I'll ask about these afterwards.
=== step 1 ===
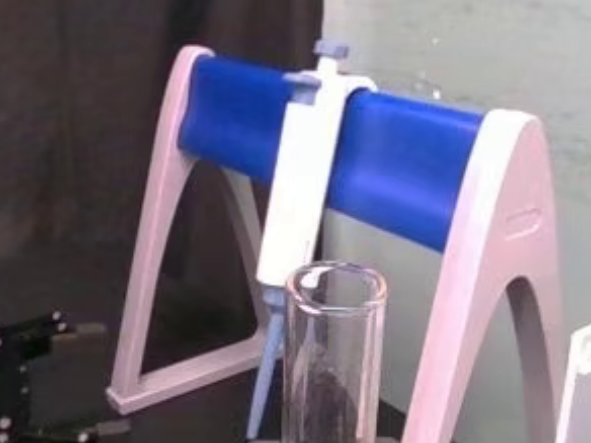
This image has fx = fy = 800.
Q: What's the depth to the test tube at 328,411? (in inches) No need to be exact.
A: 5 inches
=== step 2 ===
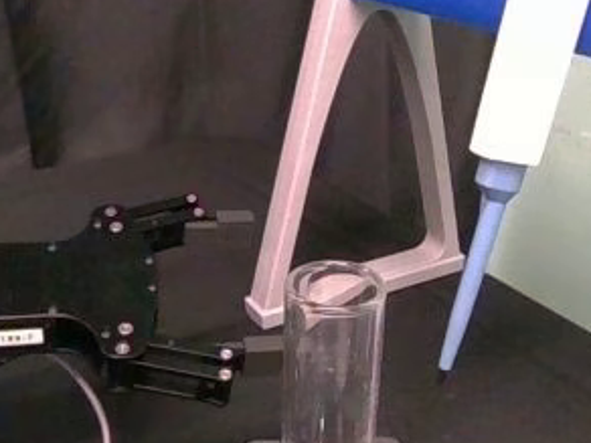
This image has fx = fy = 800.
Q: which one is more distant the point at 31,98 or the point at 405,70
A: the point at 31,98
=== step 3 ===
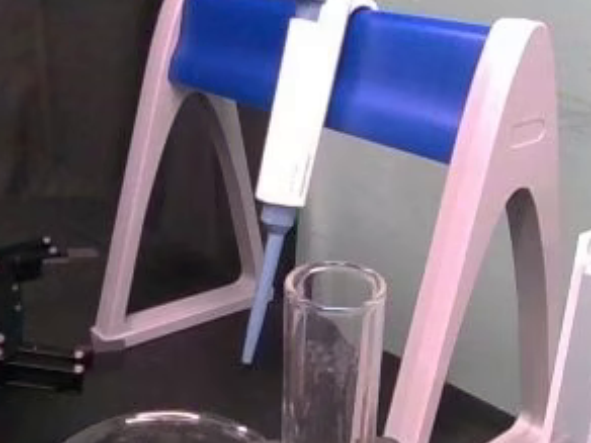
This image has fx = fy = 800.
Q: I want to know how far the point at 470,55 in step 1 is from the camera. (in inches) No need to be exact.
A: 34 inches
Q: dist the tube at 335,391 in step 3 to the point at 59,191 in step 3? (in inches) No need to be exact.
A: 33 inches
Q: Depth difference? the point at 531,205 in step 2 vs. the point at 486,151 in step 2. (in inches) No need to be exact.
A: 25 inches
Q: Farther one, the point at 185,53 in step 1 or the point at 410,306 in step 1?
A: the point at 410,306 in step 1
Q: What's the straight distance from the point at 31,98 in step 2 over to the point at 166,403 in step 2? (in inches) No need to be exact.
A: 16 inches
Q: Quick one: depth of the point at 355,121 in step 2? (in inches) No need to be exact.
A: 34 inches
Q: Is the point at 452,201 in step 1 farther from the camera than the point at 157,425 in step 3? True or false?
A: true
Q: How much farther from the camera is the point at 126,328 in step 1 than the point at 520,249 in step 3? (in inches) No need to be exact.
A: 7 inches
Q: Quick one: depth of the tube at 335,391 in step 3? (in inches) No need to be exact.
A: 5 inches
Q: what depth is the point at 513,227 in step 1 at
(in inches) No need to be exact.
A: 15 inches
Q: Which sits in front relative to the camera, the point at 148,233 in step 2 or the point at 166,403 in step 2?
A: the point at 148,233 in step 2
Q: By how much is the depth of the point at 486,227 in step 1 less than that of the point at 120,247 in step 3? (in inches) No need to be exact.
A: 9 inches
